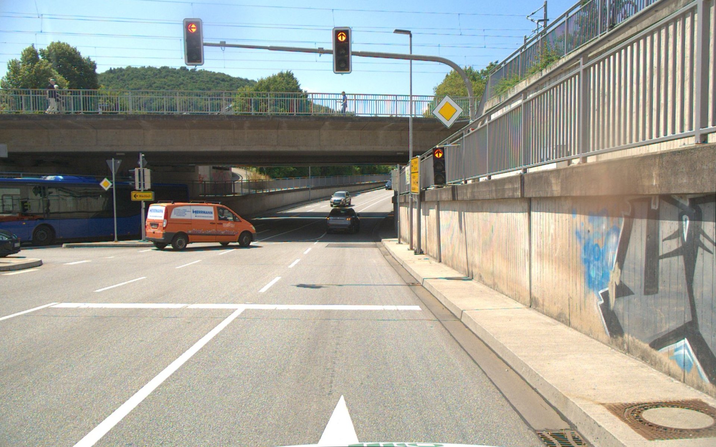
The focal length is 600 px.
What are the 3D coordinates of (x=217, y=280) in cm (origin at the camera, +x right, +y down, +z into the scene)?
(-344, 136, 1422)

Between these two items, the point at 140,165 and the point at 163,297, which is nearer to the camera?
the point at 163,297

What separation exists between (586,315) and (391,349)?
240 centimetres

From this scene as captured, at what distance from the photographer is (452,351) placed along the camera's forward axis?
6827 mm

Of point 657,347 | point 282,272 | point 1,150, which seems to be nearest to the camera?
point 657,347

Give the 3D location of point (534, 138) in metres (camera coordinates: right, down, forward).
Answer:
(2.62, -1.19, 9.28)

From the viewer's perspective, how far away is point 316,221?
50692 millimetres

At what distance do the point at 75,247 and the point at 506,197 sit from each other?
2273 cm

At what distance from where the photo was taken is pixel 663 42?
17.8 feet

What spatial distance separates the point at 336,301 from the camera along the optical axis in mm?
10933

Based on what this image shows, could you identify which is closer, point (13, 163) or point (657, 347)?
point (657, 347)

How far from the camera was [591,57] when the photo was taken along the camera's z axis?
23.4ft

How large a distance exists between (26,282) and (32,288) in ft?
5.02

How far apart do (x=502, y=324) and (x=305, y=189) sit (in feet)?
233

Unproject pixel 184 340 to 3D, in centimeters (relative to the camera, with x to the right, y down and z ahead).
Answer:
(-223, 142, 747)

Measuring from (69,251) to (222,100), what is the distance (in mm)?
11486

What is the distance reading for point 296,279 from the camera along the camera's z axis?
14530 millimetres

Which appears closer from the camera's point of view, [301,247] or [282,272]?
[282,272]

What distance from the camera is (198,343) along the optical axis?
7.20 m

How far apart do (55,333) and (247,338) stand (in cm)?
250

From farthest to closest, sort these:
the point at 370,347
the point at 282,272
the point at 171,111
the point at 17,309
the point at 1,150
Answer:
the point at 171,111
the point at 1,150
the point at 282,272
the point at 17,309
the point at 370,347

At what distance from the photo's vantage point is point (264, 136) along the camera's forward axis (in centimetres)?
3548

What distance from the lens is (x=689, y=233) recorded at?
498 cm
